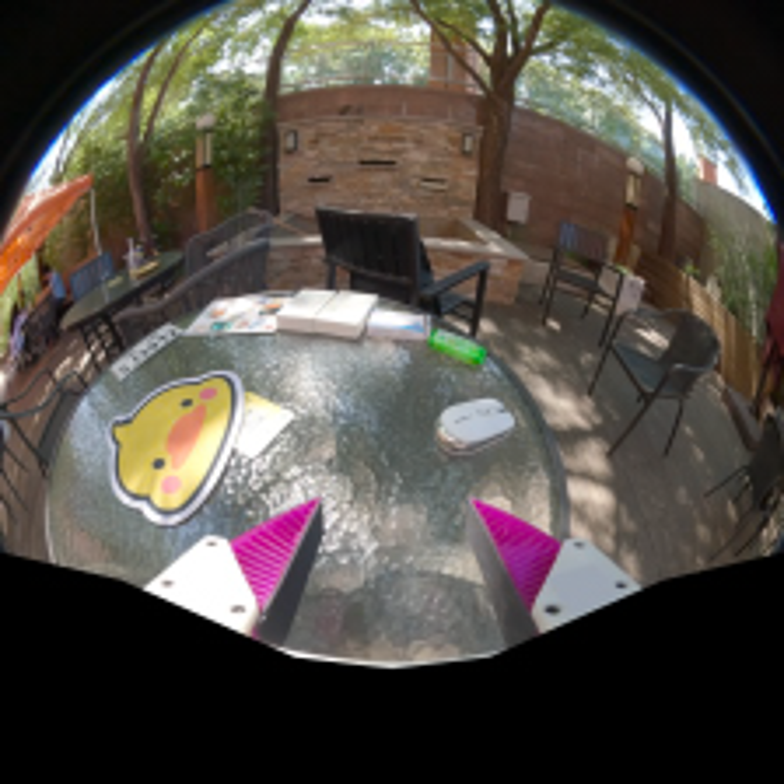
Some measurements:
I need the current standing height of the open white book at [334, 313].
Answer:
I'd say 3.1 centimeters.
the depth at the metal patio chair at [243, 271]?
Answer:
It's about 80.4 centimeters away.
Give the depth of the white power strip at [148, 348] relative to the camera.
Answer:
About 44.9 centimeters from the camera.
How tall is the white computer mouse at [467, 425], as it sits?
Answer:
Its top is 2.1 centimeters up.
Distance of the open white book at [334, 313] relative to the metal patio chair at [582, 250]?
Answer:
255.0 centimeters or so.
